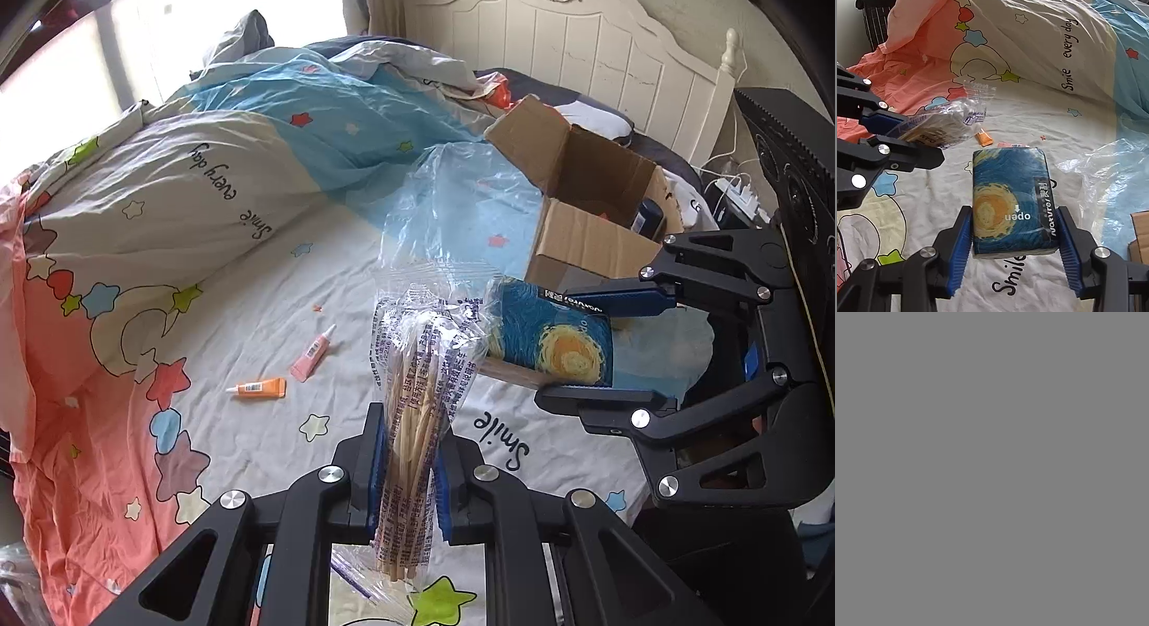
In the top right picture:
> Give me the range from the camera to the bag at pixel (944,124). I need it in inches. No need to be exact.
5 in.
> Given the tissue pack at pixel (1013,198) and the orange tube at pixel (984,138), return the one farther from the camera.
The orange tube.
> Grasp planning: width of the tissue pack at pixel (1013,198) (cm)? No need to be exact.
4 cm.
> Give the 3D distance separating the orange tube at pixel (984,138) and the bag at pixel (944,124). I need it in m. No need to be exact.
0.29 m.
